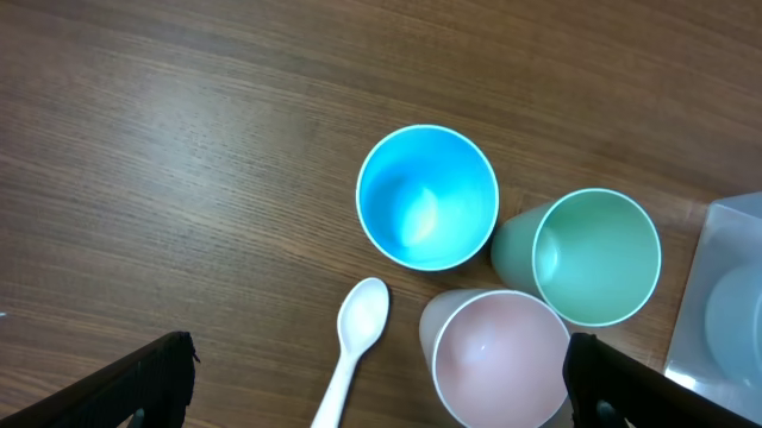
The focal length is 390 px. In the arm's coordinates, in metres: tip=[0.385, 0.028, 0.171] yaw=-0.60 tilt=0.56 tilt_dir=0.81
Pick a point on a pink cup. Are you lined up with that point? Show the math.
Pink cup: pixel (467, 332)
Where the gripper would land: (353, 287)
Offset right in the picture ~ 0.082 m
Offset up in the picture ~ -0.033 m
Picture right, in the arm's axes = (cos(yaw), sin(yaw)) = (cos(-0.60), sin(-0.60)) = (0.825, -0.565)
Picture up, in the arm's axes = (-sin(yaw), cos(yaw)) = (0.565, 0.825)
Move = offset right * picture right + offset up * picture up = 0.082 * (0.825, -0.565) + (-0.033) * (0.565, 0.825) = (0.049, -0.074) m
Target = tip + move = (0.385, 0.028) + (0.049, -0.074) = (0.434, -0.046) m
Distance to move = sqrt(0.049**2 + (-0.074)**2) = 0.089 m
Lined up (within 0.02 m)? 0.089 >= 0.02, so no
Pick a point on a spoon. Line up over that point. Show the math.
Spoon: pixel (363, 313)
Where the gripper would land: (353, 287)
Offset right in the picture ~ 0.007 m
Offset up in the picture ~ -0.018 m
Picture right, in the arm's axes = (cos(yaw), sin(yaw)) = (cos(-0.60), sin(-0.60)) = (0.825, -0.565)
Picture up, in the arm's axes = (-sin(yaw), cos(yaw)) = (0.565, 0.825)
Move = offset right * picture right + offset up * picture up = 0.007 * (0.825, -0.565) + (-0.018) * (0.565, 0.825) = (-0.004, -0.019) m
Target = tip + move = (0.385, 0.028) + (-0.004, -0.019) = (0.381, 0.009) m
Distance to move = sqrt((-0.004)**2 + (-0.019)**2) = 0.019 m
Lined up to begin with (within 0.02 m)? 0.019 < 0.02, so yes
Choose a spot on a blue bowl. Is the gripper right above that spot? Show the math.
Blue bowl: pixel (426, 182)
Where the gripper would land: (353, 287)
Offset right in the picture ~ 0.051 m
Offset up in the picture ~ 0.075 m
Picture right, in the arm's axes = (cos(yaw), sin(yaw)) = (cos(-0.60), sin(-0.60)) = (0.825, -0.565)
Picture up, in the arm's axes = (-sin(yaw), cos(yaw)) = (0.565, 0.825)
Move = offset right * picture right + offset up * picture up = 0.051 * (0.825, -0.565) + 0.075 * (0.565, 0.825) = (0.084, 0.033) m
Target = tip + move = (0.385, 0.028) + (0.084, 0.033) = (0.469, 0.061) m
Distance to move = sqrt(0.084**2 + 0.033**2) = 0.090 m
Lined up (within 0.02 m)? 0.090 >= 0.02, so no
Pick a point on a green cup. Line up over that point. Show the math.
Green cup: pixel (578, 249)
Where the gripper would land: (353, 287)
Offset right in the picture ~ 0.158 m
Offset up in the picture ~ 0.028 m
Picture right, in the arm's axes = (cos(yaw), sin(yaw)) = (cos(-0.60), sin(-0.60)) = (0.825, -0.565)
Picture up, in the arm's axes = (-sin(yaw), cos(yaw)) = (0.565, 0.825)
Move = offset right * picture right + offset up * picture up = 0.158 * (0.825, -0.565) + 0.028 * (0.565, 0.825) = (0.146, -0.066) m
Target = tip + move = (0.385, 0.028) + (0.146, -0.066) = (0.531, -0.038) m
Distance to move = sqrt(0.146**2 + (-0.066)**2) = 0.160 m
Lined up to begin with (within 0.02 m)? 0.160 >= 0.02, so no
